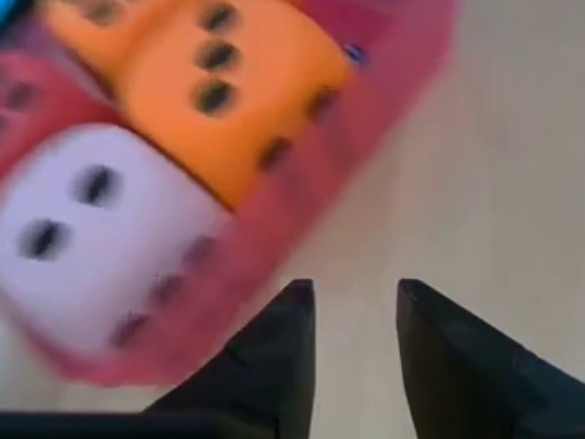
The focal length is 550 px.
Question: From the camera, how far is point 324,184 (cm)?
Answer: 24.1 cm

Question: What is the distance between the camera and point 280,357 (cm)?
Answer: 7.3 cm

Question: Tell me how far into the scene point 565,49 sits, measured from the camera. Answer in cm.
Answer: 26.8 cm

